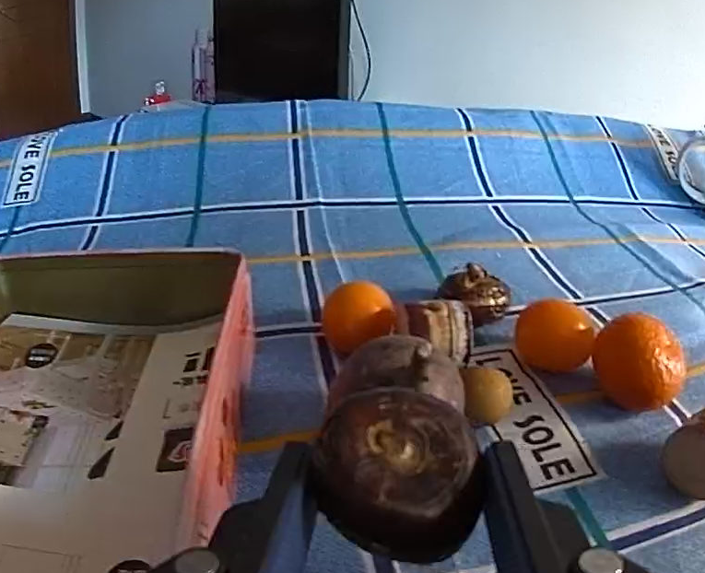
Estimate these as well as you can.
How far off is the surface at (316,127) from whoever took this picture, in mm?

473

Let me know the depth of the surface at (488,387). Use mm.

219

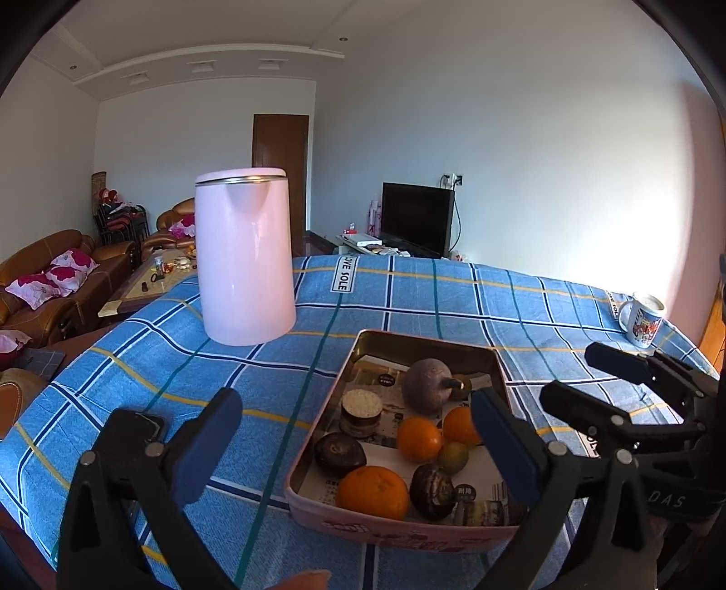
How far off is the surface at (177,325) from whoever took this picture, in mm?

329

Let me know the depth of the surface at (267,422). Use mm.

223

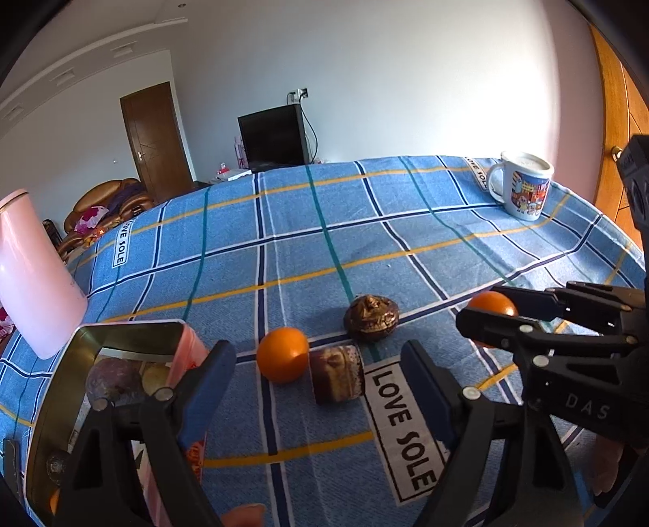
How far off is the surface at (131,253) from whoever took this picture, in mm?

296

Let me know the depth of the surface at (368,347). Use mm.

170

